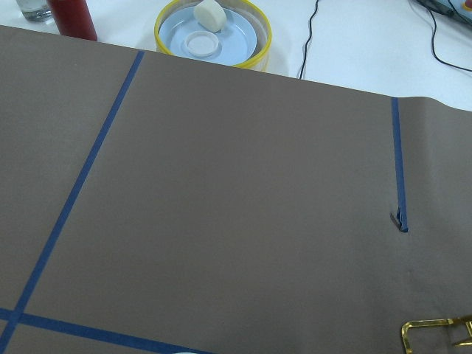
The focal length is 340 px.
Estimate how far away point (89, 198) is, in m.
0.410
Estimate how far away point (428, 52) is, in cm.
73.6
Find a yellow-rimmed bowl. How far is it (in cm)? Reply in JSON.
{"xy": [249, 11], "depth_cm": 67.1}
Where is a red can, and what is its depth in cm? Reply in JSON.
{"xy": [71, 14], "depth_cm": 59.3}
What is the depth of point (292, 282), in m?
0.380
